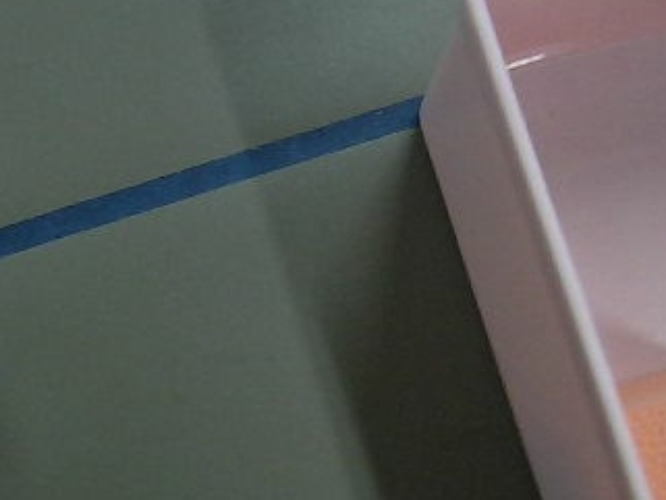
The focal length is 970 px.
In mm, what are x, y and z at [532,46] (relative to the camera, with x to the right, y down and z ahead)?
(67, -69, 341)

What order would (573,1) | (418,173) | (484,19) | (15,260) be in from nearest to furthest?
(484,19), (573,1), (15,260), (418,173)

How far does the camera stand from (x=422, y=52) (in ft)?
1.167

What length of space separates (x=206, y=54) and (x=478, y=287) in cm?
12.5

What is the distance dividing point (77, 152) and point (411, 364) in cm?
13.8

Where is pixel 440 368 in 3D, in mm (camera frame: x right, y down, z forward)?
(37, 41, 340)

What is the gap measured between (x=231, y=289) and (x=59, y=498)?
0.306 feet

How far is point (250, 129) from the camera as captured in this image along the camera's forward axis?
0.344m

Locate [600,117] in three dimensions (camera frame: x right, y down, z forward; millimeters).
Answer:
(95, -47, 360)

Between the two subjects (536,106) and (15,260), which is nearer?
(15,260)

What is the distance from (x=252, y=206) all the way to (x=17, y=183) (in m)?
0.082

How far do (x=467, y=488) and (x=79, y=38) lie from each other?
0.208 metres

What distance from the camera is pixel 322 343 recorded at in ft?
1.104

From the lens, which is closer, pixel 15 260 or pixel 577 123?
pixel 15 260

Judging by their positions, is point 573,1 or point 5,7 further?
point 5,7

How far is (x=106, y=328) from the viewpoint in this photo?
328 mm

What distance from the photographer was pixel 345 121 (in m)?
0.349

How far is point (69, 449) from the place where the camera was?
1.050 ft

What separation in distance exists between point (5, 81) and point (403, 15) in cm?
14.4

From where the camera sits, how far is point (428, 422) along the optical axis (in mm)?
337

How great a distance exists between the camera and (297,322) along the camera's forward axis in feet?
1.103

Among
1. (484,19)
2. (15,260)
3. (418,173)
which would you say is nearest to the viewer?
(484,19)

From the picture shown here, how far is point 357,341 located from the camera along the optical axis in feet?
1.109
